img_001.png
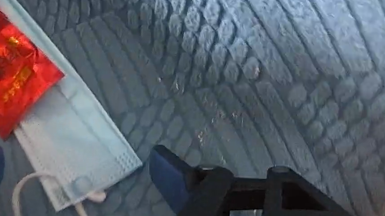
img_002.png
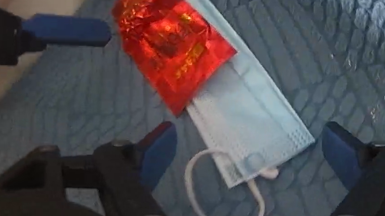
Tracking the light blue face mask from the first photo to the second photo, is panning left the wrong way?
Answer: yes
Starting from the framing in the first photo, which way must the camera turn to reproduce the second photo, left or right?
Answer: left
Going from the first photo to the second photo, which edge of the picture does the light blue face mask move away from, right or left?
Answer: left
